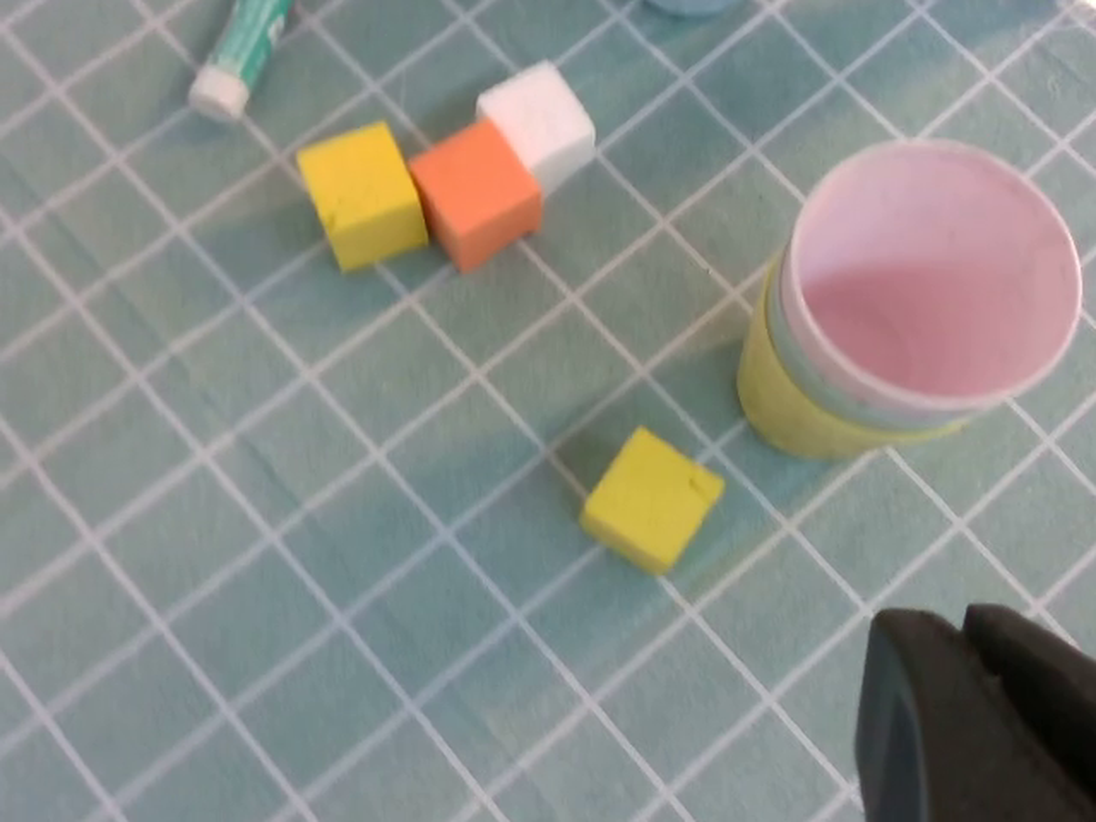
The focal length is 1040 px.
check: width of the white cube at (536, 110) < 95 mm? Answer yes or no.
Yes
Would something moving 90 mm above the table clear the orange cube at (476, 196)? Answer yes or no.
Yes
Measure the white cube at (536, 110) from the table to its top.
Around 30 mm
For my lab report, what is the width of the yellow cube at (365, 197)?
Around 34 mm
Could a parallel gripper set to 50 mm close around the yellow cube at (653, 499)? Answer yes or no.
Yes
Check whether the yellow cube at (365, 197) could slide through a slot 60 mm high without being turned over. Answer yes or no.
Yes
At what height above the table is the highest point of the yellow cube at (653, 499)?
Around 35 mm
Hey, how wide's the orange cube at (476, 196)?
Around 40 mm
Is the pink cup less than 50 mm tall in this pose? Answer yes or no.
No
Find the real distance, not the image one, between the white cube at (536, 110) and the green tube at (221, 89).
Around 119 mm
